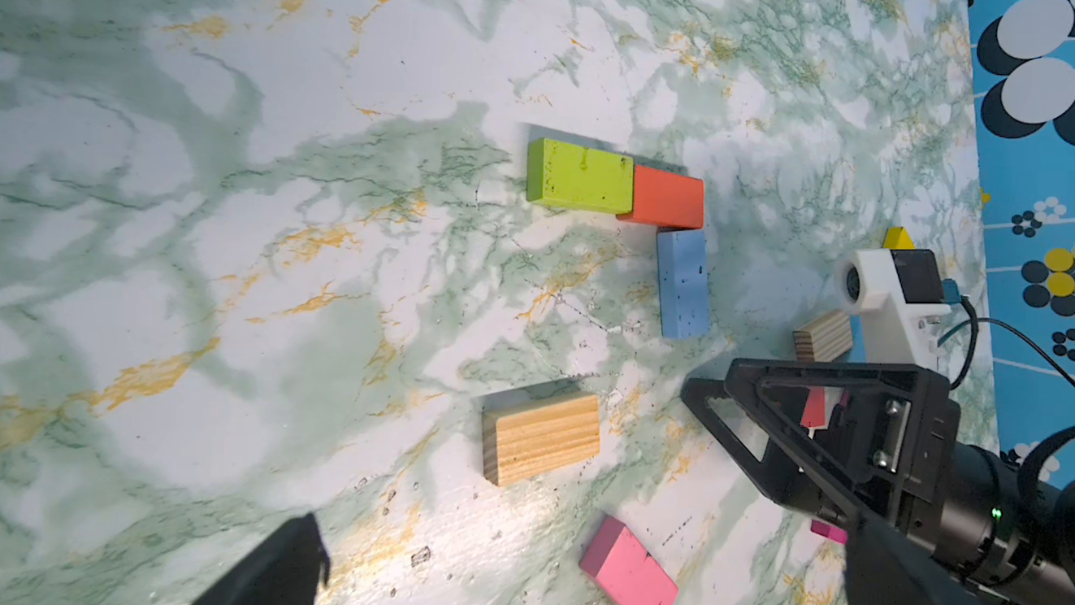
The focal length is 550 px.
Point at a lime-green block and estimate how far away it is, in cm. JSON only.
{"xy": [576, 177], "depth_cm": 28.3}
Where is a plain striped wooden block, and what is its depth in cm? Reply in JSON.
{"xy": [544, 435], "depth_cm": 26.3}
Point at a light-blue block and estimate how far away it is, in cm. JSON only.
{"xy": [679, 245], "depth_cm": 32.8}
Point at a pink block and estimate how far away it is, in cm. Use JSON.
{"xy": [630, 577], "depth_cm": 29.0}
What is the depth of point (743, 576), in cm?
36.9
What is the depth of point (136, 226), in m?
0.186
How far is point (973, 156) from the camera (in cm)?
69.0
